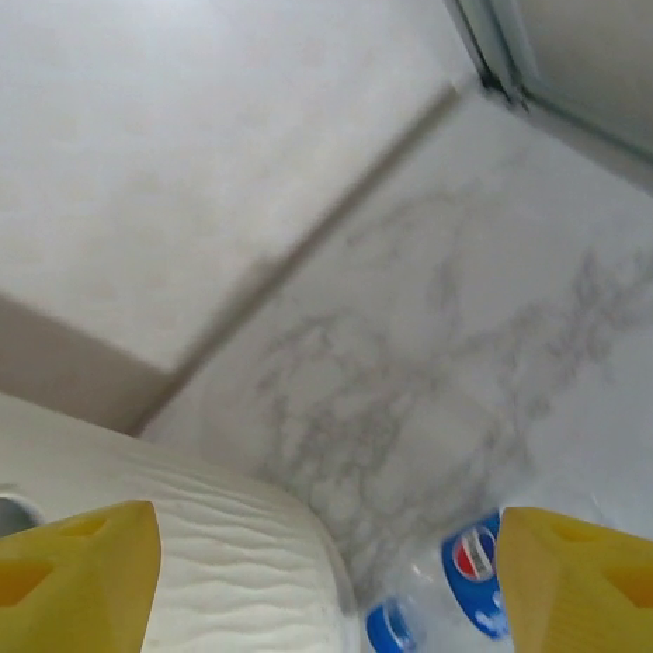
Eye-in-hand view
Query: Would turning the camera left swing it away from or toward the blue label seen at (468, 553)?
Result: away from
Query: To line up the gripper with the blue label seen at (468, 553), which way, left or right, should the gripper be moved in the camera's view?
Result: right
